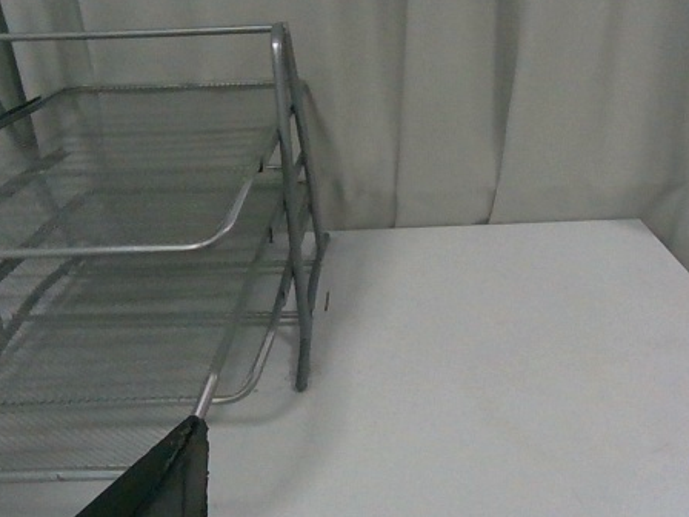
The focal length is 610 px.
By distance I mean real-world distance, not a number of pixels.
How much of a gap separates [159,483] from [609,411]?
45.5cm

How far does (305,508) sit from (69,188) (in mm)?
359

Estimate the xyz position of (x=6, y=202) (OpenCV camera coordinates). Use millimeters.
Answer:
(-292, -48, 550)

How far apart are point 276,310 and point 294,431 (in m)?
0.10

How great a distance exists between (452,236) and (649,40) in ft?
0.97

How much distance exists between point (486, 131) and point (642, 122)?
0.17 meters

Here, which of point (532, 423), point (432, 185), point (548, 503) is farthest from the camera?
point (432, 185)

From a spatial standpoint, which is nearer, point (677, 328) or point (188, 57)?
point (677, 328)

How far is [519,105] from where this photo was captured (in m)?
0.66

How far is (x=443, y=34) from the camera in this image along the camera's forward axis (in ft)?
2.06

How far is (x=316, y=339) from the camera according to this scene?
1.873 ft

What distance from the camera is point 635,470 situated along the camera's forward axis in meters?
0.41

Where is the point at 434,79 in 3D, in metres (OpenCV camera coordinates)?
(0.096, -0.190, 0.653)

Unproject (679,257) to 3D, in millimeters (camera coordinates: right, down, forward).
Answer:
(415, -1, 732)

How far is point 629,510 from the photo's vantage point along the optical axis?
381 mm

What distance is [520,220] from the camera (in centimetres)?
74.4

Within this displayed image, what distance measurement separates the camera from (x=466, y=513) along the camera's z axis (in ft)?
1.28

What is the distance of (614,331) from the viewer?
552mm

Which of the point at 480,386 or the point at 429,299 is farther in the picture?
the point at 429,299

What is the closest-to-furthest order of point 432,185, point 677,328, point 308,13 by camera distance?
point 677,328 < point 308,13 < point 432,185

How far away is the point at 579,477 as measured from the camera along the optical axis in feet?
1.34

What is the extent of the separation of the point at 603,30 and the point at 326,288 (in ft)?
1.29

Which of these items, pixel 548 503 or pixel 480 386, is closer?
pixel 548 503
